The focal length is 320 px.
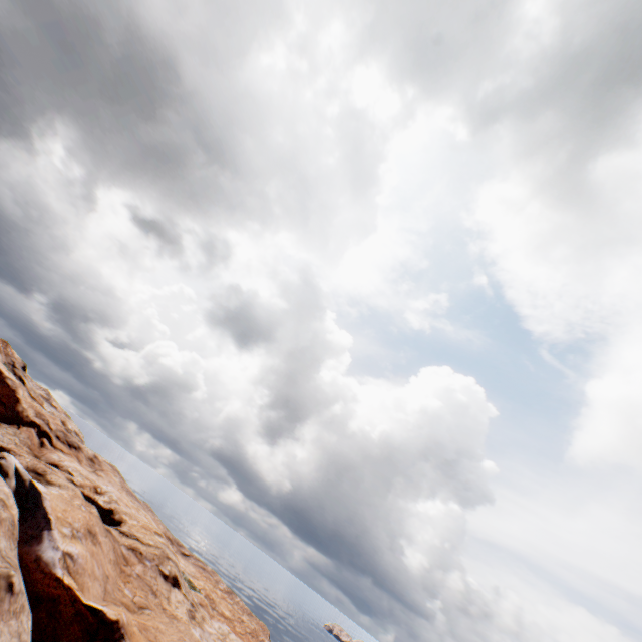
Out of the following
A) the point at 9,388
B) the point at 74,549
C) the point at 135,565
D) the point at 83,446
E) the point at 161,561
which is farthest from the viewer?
the point at 83,446

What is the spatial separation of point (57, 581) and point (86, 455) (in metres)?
33.9

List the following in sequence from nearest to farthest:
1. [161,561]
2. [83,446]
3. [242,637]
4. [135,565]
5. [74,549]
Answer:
[74,549] < [135,565] < [161,561] < [242,637] < [83,446]

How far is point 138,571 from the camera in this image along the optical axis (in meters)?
28.2

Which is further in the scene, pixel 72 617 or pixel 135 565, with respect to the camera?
pixel 135 565

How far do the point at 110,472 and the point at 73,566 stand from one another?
112 ft

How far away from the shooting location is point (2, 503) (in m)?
18.7

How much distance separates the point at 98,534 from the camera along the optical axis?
83.3 ft

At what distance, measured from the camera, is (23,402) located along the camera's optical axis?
3981 cm

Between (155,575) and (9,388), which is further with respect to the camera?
(9,388)

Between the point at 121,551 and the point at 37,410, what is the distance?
83.4 ft

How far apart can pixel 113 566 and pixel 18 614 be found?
1264 cm

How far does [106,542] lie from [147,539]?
8.11m

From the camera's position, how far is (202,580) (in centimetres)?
4781

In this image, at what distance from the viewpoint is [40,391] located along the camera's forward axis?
54.8m

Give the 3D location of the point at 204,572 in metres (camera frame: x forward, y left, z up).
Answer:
(50.28, 18.31, -39.36)

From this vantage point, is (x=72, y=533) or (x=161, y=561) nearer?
(x=72, y=533)

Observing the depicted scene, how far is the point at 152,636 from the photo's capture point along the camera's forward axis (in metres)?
22.6

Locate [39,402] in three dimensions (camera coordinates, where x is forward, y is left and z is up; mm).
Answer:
(52781, 46266, -13443)

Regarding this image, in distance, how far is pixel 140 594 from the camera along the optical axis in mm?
26500

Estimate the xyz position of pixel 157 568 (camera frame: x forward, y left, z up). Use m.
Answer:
(30.27, 15.37, -23.31)

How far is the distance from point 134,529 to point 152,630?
42.7 ft

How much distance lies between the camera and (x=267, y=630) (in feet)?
157
